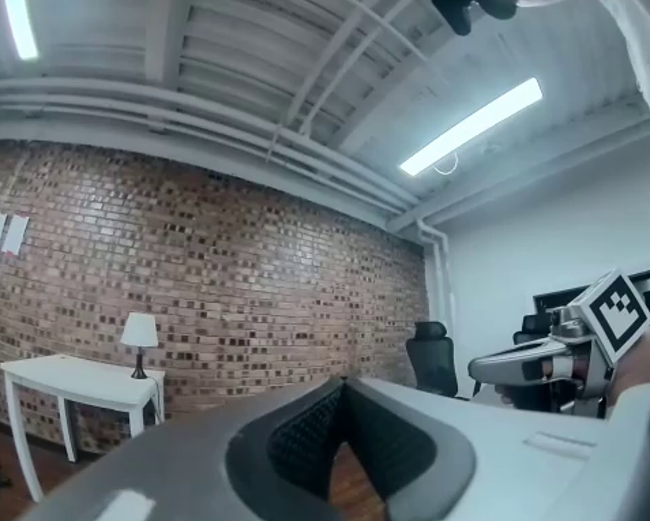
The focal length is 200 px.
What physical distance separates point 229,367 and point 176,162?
1.735 metres

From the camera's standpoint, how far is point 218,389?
48.87 inches

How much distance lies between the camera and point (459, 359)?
2049mm

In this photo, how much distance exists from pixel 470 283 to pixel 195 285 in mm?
2878

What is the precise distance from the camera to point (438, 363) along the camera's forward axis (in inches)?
61.38

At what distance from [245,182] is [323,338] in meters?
1.610

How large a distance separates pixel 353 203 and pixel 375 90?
49.98 inches

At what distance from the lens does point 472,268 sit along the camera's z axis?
2215 mm

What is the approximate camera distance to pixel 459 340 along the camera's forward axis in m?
2.115

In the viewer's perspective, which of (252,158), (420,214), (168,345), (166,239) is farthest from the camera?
(420,214)

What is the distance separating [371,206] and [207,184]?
1.912 m

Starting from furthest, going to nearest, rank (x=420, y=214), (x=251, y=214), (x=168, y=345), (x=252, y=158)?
(x=420, y=214), (x=252, y=158), (x=251, y=214), (x=168, y=345)

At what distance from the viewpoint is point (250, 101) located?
1633 millimetres

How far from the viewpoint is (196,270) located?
1417 millimetres

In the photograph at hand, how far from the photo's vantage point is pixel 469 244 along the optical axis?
2304 millimetres

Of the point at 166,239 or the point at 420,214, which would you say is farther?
the point at 420,214

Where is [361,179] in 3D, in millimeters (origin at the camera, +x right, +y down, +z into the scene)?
(380, -868, 2098)

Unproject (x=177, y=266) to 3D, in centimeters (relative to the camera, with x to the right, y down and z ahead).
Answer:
(-107.9, 3.1, 135.2)

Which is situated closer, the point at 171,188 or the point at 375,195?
the point at 171,188

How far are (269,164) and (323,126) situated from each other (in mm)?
670

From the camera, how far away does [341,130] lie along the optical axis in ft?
6.041

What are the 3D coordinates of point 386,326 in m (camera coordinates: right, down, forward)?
(0.699, 0.758, 2.207)
